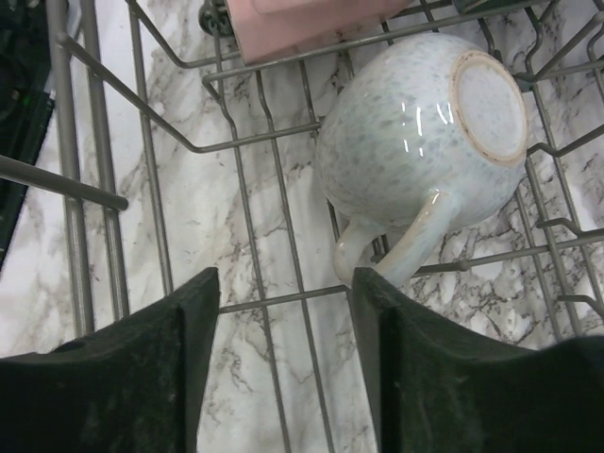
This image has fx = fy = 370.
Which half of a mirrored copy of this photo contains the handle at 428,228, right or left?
left
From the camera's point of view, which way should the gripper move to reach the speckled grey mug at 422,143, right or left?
right
